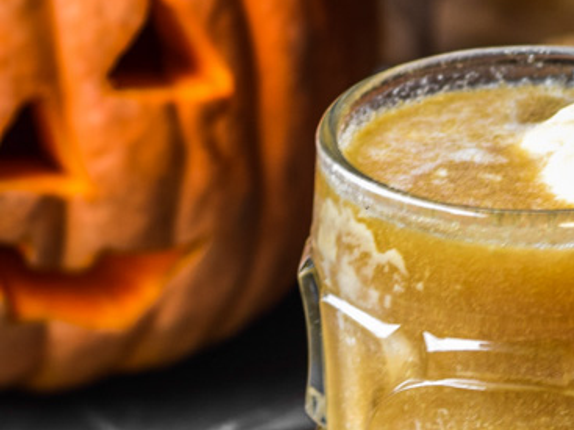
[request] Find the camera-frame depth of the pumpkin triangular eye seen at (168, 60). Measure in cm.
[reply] About 80.1 centimetres.
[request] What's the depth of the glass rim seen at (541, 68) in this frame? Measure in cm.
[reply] About 63.8 centimetres.
